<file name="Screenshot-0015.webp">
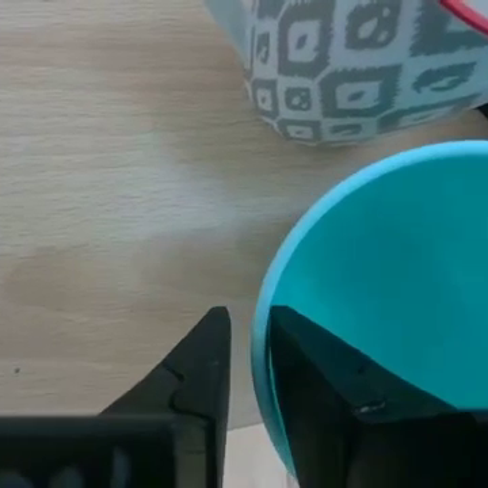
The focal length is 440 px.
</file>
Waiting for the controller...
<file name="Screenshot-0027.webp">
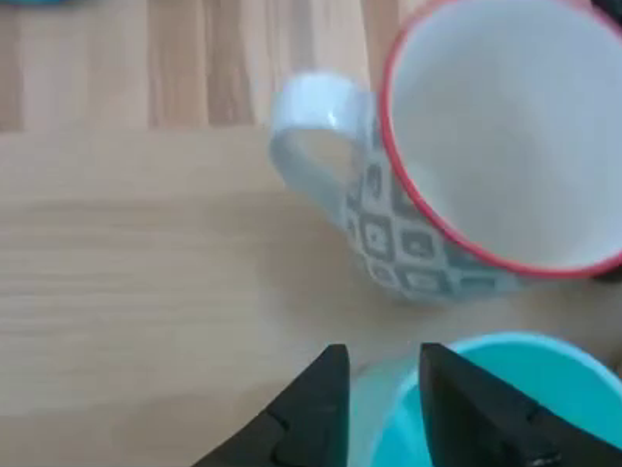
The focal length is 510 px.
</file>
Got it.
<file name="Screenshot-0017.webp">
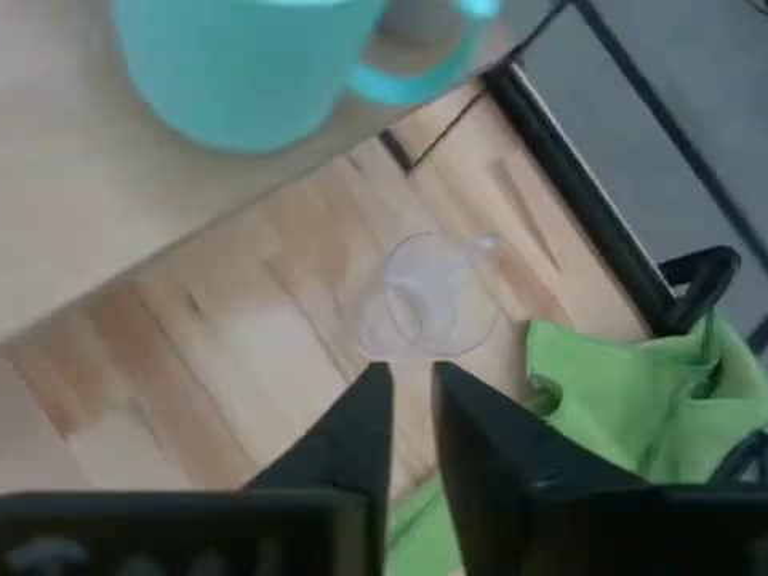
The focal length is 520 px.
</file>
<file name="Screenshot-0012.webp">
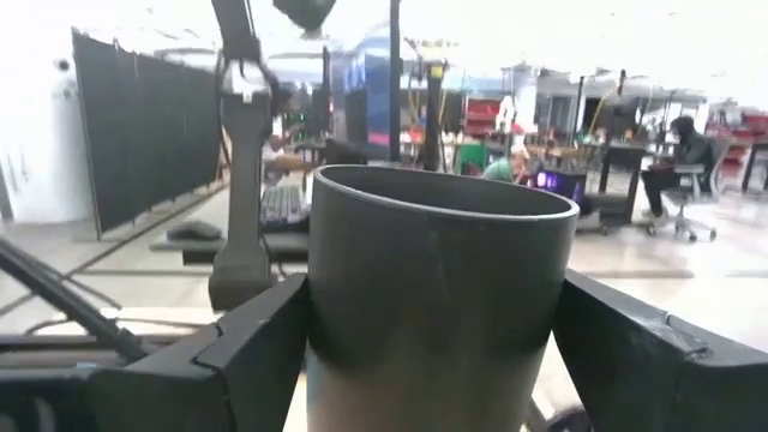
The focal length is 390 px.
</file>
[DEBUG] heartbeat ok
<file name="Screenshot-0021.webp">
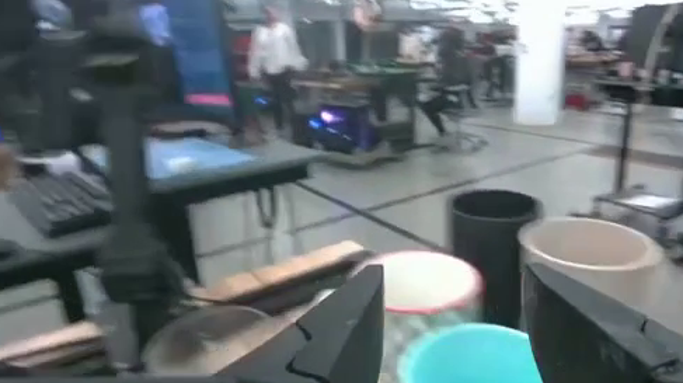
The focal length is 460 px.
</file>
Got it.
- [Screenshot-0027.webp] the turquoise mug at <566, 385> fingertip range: 0.067 metres
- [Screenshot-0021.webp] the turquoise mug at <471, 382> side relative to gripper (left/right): Right
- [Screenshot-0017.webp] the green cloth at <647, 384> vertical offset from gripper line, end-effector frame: 0.151 metres down
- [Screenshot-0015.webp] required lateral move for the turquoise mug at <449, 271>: Right
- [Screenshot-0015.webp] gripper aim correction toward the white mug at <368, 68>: 0.027 metres to the right; 0.059 metres up
